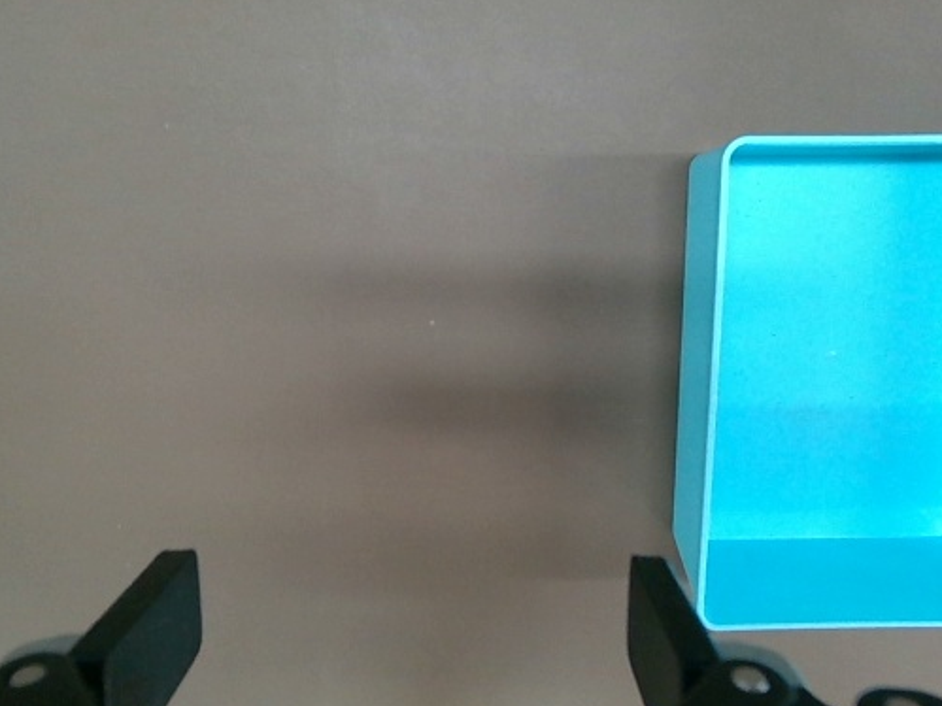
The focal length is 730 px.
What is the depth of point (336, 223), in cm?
53.4
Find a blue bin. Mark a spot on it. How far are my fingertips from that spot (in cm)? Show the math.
Where the fingertips would meet: at (420, 574), depth ≈ 16.4 cm
Blue bin: at (873, 404), depth ≈ 55.4 cm
Forward = object depth - fingertip depth = 55.4 - 16.4 = 39.0 cm
Right of the fingertips ≈ 31.9 cm
Down from the fingertips ≈ 1.4 cm
Straight-line distance = sqrt(forward^2 + right^2 + down^2) = sqrt(39.0^2 + 31.9^2 + 1.4^2) = 50.4 cm
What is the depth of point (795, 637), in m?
0.596
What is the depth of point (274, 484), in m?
0.574
